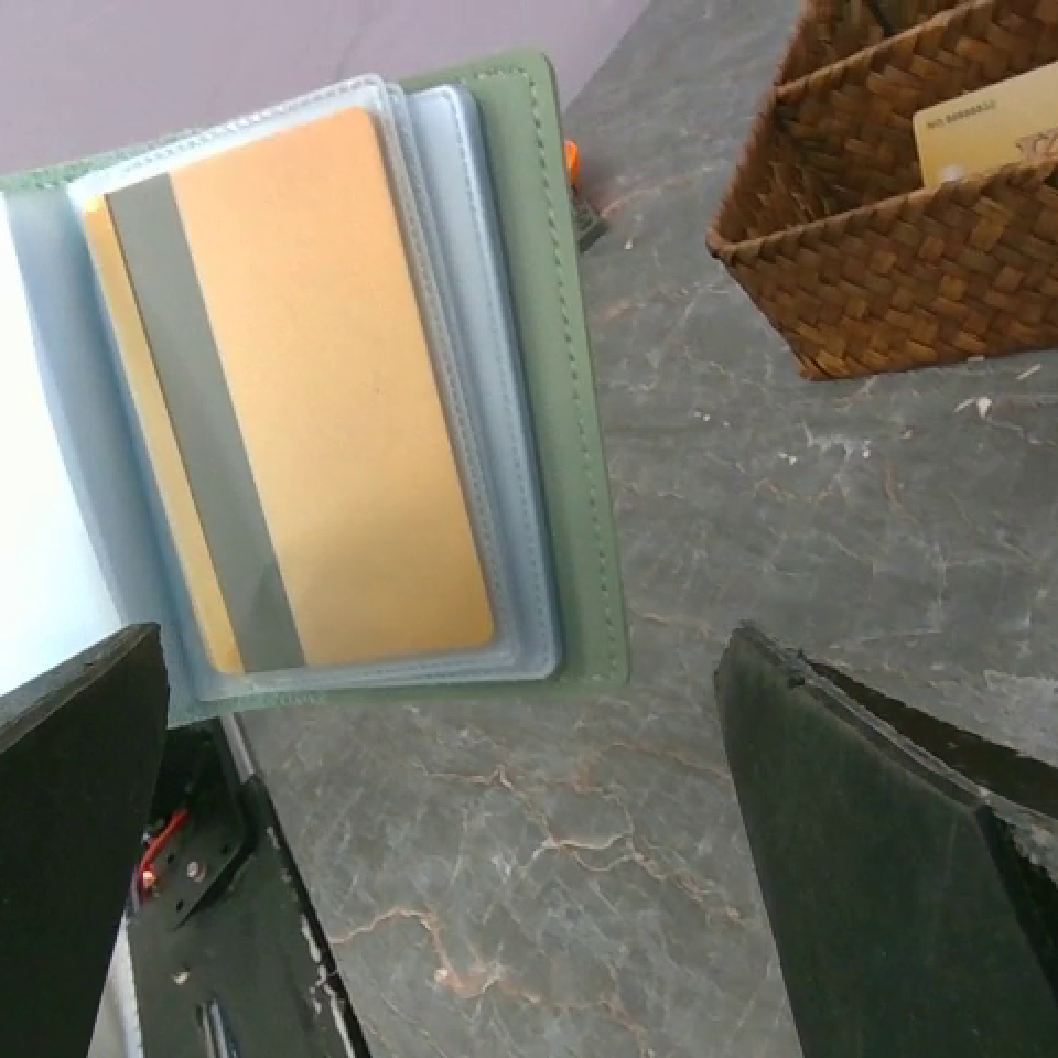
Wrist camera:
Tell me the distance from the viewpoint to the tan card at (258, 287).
around 0.144 m

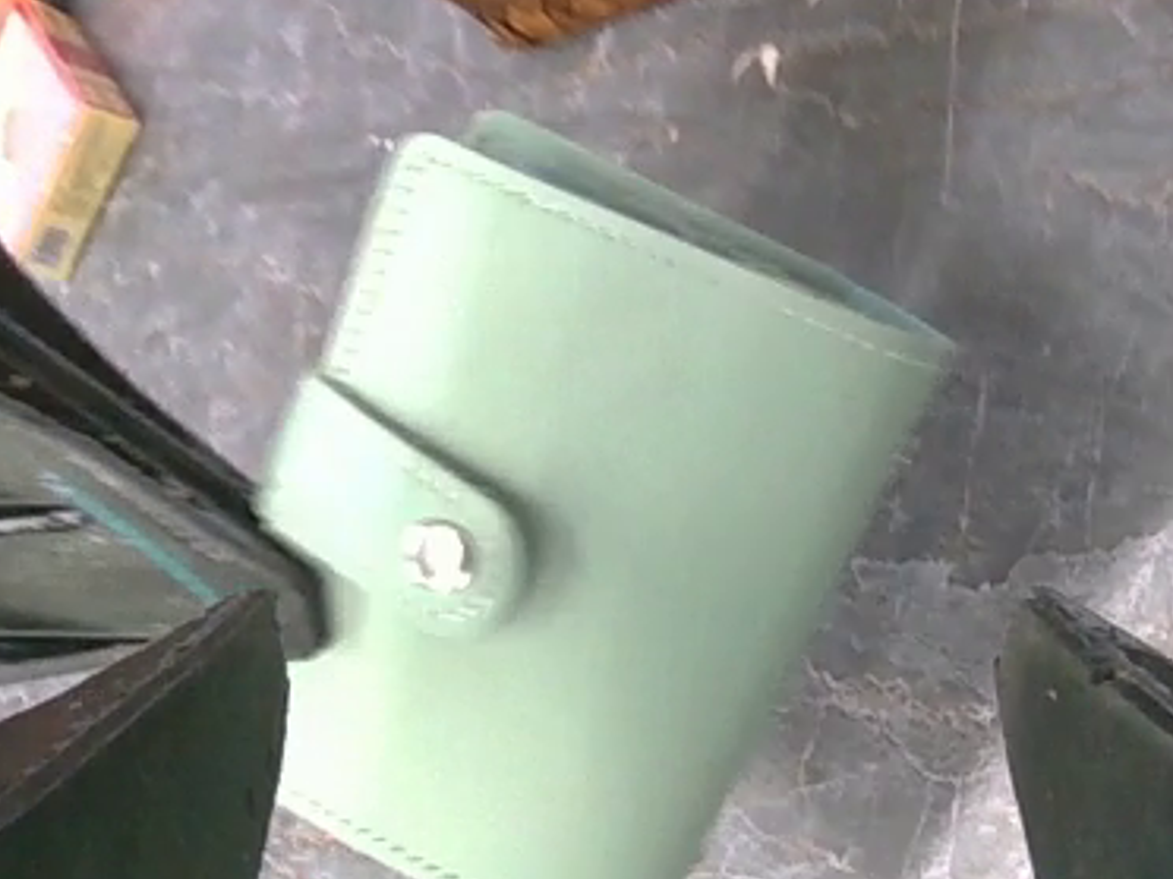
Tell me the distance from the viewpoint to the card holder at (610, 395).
around 0.180 m

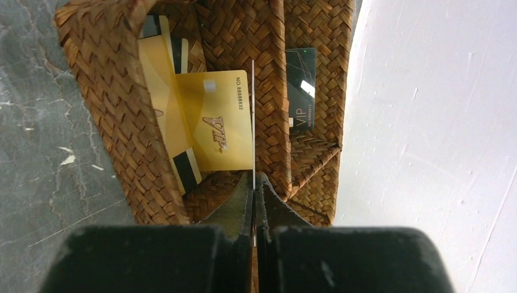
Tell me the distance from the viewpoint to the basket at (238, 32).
around 0.177 m

